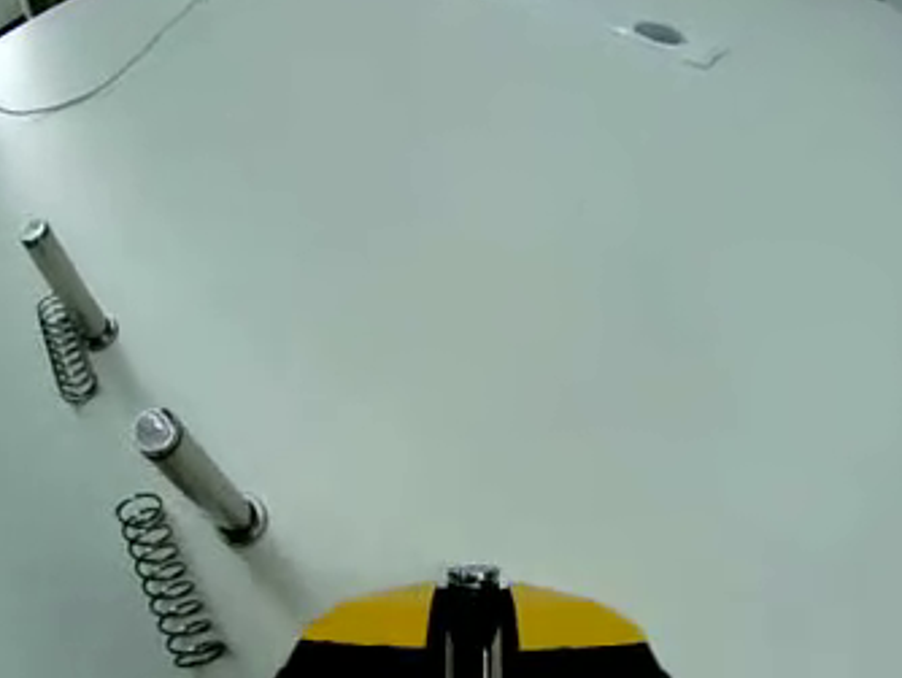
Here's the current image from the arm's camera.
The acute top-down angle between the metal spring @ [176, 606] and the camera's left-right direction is 57 deg.
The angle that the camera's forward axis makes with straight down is 36 deg.
